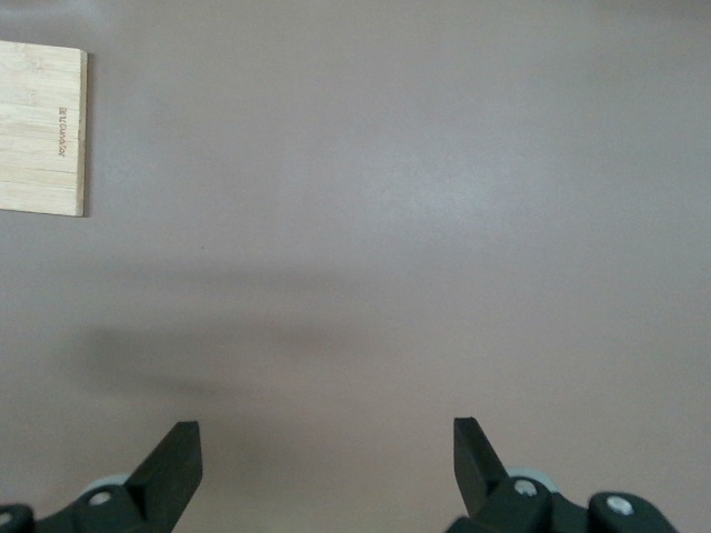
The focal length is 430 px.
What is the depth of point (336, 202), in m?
0.64
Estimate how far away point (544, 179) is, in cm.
62.6
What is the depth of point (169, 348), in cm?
66.8
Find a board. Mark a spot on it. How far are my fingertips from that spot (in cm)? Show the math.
Where the fingertips would meet: pixel (329, 424), depth ≈ 16.4 cm
Board: pixel (42, 78), depth ≈ 60.7 cm
Ahead = object depth − fingertip depth = 60.7 − 16.4 = 44.3 cm
Right of the fingertips ≈ -43.9 cm
Down from the fingertips ≈ -33.1 cm
Distance = √(ahead² + right² + down²) = √(44.3² + (-43.9)² + (-33.1)²) = 70.6 cm
